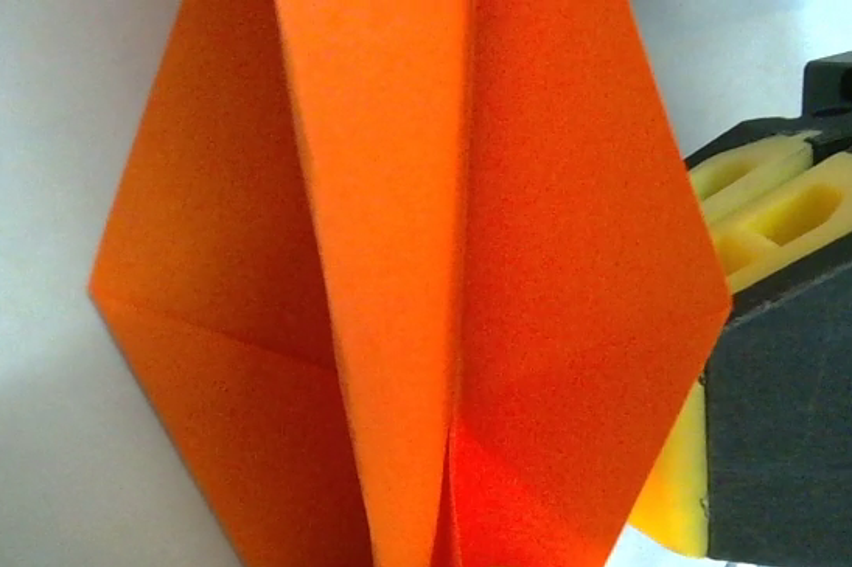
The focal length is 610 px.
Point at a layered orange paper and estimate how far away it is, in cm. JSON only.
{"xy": [411, 294], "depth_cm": 6.7}
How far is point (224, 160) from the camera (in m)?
0.071
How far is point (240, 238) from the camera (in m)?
0.073
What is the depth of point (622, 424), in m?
0.078
